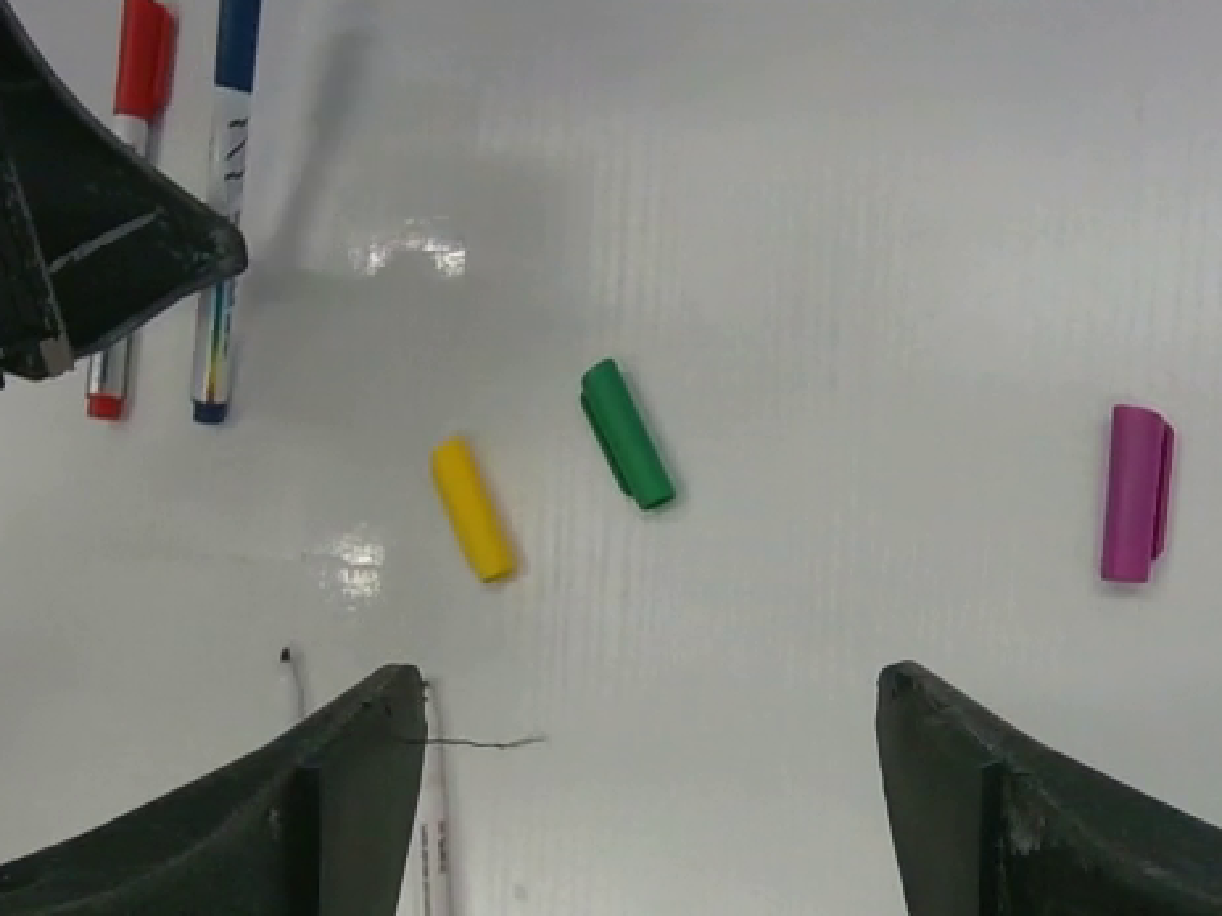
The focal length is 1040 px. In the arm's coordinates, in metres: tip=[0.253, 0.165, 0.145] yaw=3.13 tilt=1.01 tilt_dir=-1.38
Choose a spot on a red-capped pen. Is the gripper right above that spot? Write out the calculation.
Red-capped pen: at (149, 22)
Where the gripper would land: (811, 675)
Error right in the picture: about -0.210 m
Error up in the picture: about 0.215 m
Picture right, in the arm's axes = (cos(yaw), sin(yaw)) = (cos(3.13), sin(3.13)) = (-1.000, 0.012)
Picture up, in the arm's axes = (-sin(yaw), cos(yaw)) = (-0.012, -1.000)
Move = error right * picture right + error up * picture up = -0.210 * (-1.000, 0.012) + 0.215 * (-0.012, -1.000) = (0.207, -0.218) m
Target = tip + move = (0.253, 0.165) + (0.207, -0.218) = (0.460, -0.053) m
Length of the move = sqrt(0.207^2 + (-0.218)^2) = 0.301 m
Lined up (within 0.02 m)? 0.301 >= 0.02, so no
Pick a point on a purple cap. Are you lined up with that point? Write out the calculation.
Purple cap: at (1141, 450)
Where the gripper would land: (811, 675)
Error right in the picture: about 0.081 m
Error up in the picture: about 0.053 m
Picture right, in the arm's axes = (cos(yaw), sin(yaw)) = (cos(3.13), sin(3.13)) = (-1.000, 0.012)
Picture up, in the arm's axes = (-sin(yaw), cos(yaw)) = (-0.012, -1.000)
Move = error right * picture right + error up * picture up = 0.081 * (-1.000, 0.012) + 0.053 * (-0.012, -1.000) = (-0.082, -0.052) m
Target = tip + move = (0.253, 0.165) + (-0.082, -0.052) = (0.171, 0.113) m
Length of the move = sqrt((-0.082)^2 + (-0.052)^2) = 0.097 m
Lined up (within 0.02 m)? 0.097 >= 0.02, so no
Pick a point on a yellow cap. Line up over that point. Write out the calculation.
Yellow cap: at (476, 523)
Where the gripper would land: (811, 675)
Error right in the picture: about -0.093 m
Error up in the picture: about 0.044 m
Picture right, in the arm's axes = (cos(yaw), sin(yaw)) = (cos(3.13), sin(3.13)) = (-1.000, 0.012)
Picture up, in the arm's axes = (-sin(yaw), cos(yaw)) = (-0.012, -1.000)
Move = error right * picture right + error up * picture up = -0.093 * (-1.000, 0.012) + 0.044 * (-0.012, -1.000) = (0.092, -0.045) m
Target = tip + move = (0.253, 0.165) + (0.092, -0.045) = (0.345, 0.120) m
Length of the move = sqrt(0.092^2 + (-0.045)^2) = 0.102 m
Lined up to begin with (within 0.02 m)? 0.102 >= 0.02, so no
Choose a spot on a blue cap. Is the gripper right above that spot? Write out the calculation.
Blue cap: at (249, 9)
Where the gripper would land: (811, 675)
Error right in the picture: about -0.154 m
Error up in the picture: about 0.196 m
Picture right, in the arm's axes = (cos(yaw), sin(yaw)) = (cos(3.13), sin(3.13)) = (-1.000, 0.012)
Picture up, in the arm's axes = (-sin(yaw), cos(yaw)) = (-0.012, -1.000)
Move = error right * picture right + error up * picture up = -0.154 * (-1.000, 0.012) + 0.196 * (-0.012, -1.000) = (0.152, -0.198) m
Target = tip + move = (0.253, 0.165) + (0.152, -0.198) = (0.405, -0.033) m
Length of the move = sqrt(0.152^2 + (-0.198)^2) = 0.250 m
Lined up (within 0.02 m)? 0.250 >= 0.02, so no
